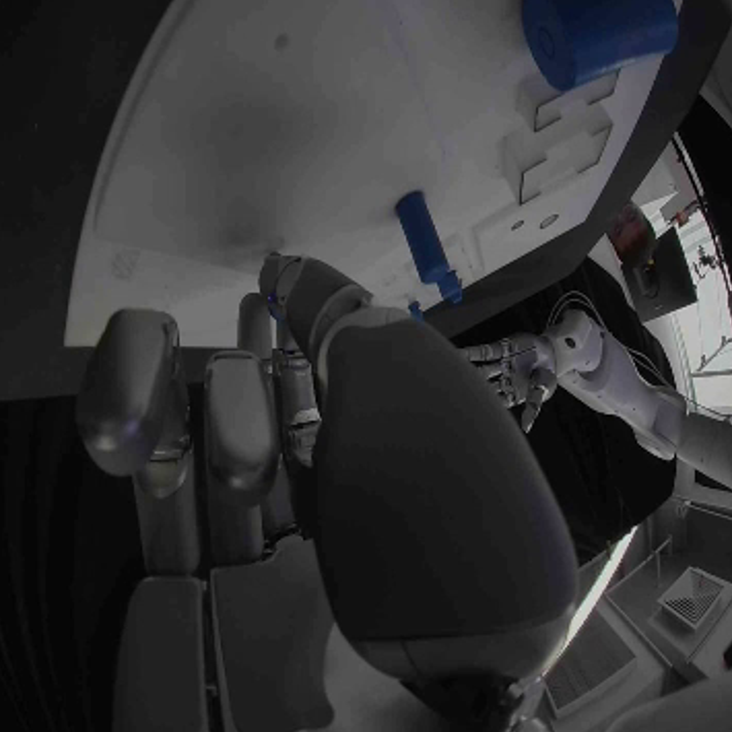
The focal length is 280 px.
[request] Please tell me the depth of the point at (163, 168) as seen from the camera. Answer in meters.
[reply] 0.063 meters.
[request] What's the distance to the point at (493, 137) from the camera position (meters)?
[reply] 0.125 meters.
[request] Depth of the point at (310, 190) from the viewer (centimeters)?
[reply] 10.4 centimeters.
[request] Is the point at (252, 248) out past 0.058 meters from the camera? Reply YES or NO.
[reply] YES.
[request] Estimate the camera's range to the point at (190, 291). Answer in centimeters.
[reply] 14.2 centimeters.
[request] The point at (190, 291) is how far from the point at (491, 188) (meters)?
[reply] 0.205 meters.
